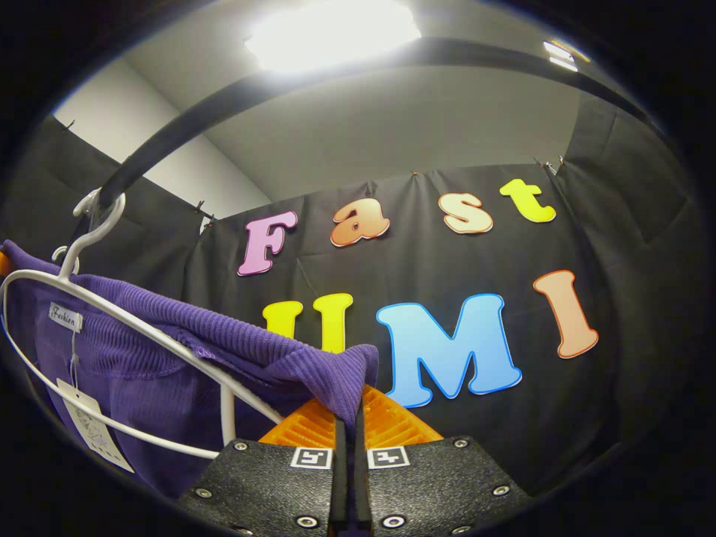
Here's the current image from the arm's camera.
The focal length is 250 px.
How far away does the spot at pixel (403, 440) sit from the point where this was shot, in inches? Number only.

2.8

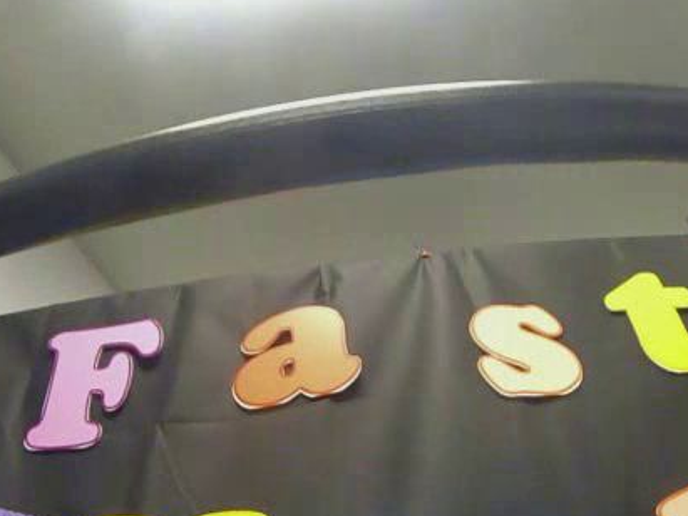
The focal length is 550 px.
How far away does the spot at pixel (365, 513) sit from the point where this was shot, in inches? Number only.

23.6

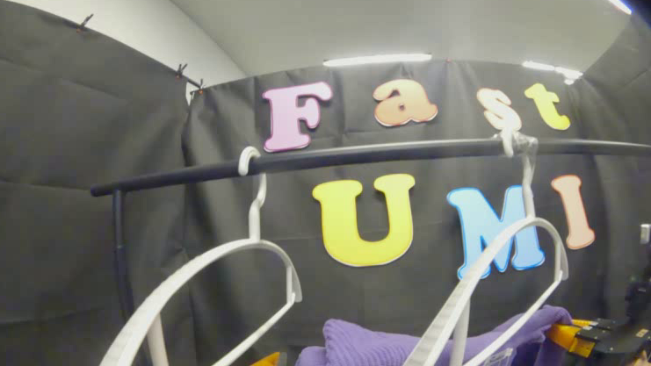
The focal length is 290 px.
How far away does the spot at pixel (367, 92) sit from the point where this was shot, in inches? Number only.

41.6

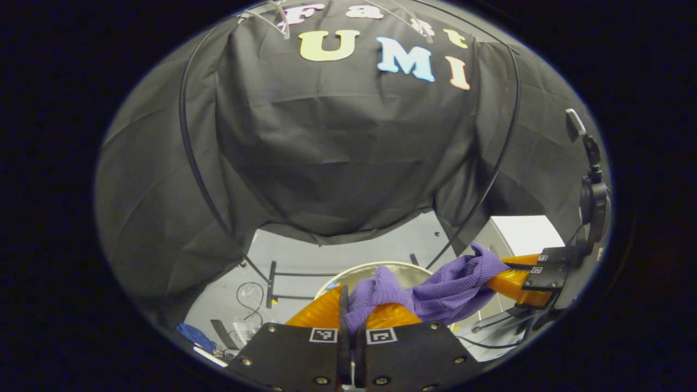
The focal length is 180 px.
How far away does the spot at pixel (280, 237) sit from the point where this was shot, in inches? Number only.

48.5

